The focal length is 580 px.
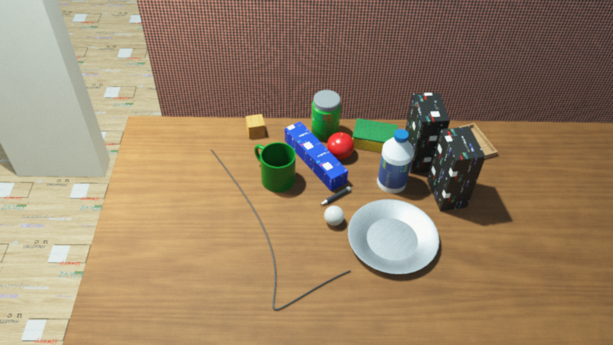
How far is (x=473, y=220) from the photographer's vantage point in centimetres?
129.7

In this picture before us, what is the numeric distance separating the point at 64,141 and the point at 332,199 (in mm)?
1408

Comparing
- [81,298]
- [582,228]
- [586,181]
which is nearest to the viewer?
[81,298]

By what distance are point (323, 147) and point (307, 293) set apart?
0.369 metres

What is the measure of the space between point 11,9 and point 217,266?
121.4cm

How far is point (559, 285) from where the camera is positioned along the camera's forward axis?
119.2 centimetres

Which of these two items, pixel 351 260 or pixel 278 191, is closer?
pixel 351 260

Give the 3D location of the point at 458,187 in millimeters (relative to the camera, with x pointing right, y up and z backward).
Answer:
(327, -33, -1257)

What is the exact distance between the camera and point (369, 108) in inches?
74.73

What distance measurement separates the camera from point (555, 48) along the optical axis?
172.6cm

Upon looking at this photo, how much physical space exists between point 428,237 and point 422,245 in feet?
0.074

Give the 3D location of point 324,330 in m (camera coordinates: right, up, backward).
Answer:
(0.035, -0.302, -1.111)

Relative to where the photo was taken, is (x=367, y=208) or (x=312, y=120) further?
(x=312, y=120)

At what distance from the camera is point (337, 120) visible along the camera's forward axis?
4.617 ft

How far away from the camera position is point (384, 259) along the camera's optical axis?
3.986 ft

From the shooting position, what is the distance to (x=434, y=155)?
1.299 metres

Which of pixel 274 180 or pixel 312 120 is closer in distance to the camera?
pixel 274 180

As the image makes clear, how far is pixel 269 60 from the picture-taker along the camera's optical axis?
5.747ft

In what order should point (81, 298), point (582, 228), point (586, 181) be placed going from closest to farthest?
point (81, 298) < point (582, 228) < point (586, 181)

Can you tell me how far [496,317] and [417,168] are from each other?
0.390m

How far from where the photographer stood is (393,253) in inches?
48.34

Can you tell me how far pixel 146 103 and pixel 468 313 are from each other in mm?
2035

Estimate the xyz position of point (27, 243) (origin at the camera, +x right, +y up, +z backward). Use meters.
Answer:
(-1.060, -0.269, -2.217)
